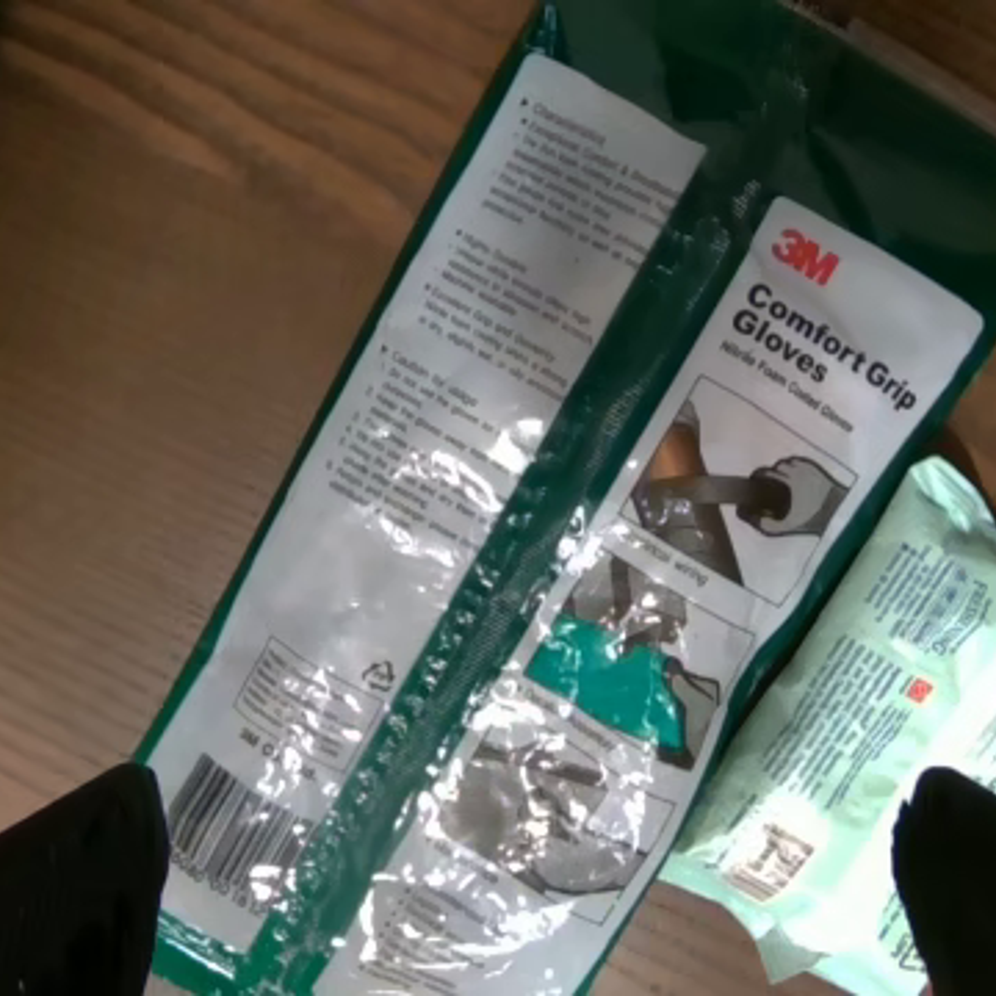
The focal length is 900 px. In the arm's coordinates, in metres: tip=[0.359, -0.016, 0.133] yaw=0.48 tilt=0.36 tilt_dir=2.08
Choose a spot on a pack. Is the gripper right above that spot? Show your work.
Pack: pixel (723, 258)
Going straight down, the gripper lands at: (525, 584)
Offset right in the image: about 0.046 m
Offset up in the image: about 0.080 m
Image right, in the arm's axes = (cos(yaw), sin(yaw)) = (cos(0.48), sin(0.48)) = (0.887, 0.462)
Image up, in the arm's axes = (-sin(yaw), cos(yaw)) = (-0.462, 0.887)
Move = offset right * image right + offset up * image up = 0.046 * (0.887, 0.462) + 0.080 * (-0.462, 0.887) = (0.004, 0.092) m
Goal = tip + move = (0.359, -0.016) + (0.004, 0.092) = (0.363, 0.076) m
Length of the move = sqrt(0.004^2 + 0.092^2) = 0.092 m
Lined up (within 0.02 m)? 0.092 >= 0.02, so no
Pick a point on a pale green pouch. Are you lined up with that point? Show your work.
Pale green pouch: pixel (969, 668)
Going straight down, the gripper lands at: (525, 584)
Offset right in the image: about 0.105 m
Offset up in the image: about -0.016 m
Image right, in the arm's axes = (cos(yaw), sin(yaw)) = (cos(0.48), sin(0.48)) = (0.887, 0.462)
Image up, in the arm's axes = (-sin(yaw), cos(yaw)) = (-0.462, 0.887)
Move = offset right * image right + offset up * image up = 0.105 * (0.887, 0.462) + (-0.016) * (-0.462, 0.887) = (0.101, 0.034) m
Goal = tip + move = (0.359, -0.016) + (0.101, 0.034) = (0.460, 0.018) m
Length of the move = sqrt(0.101^2 + 0.034^2) = 0.107 m
Lined up (within 0.02 m)? 0.107 >= 0.02, so no
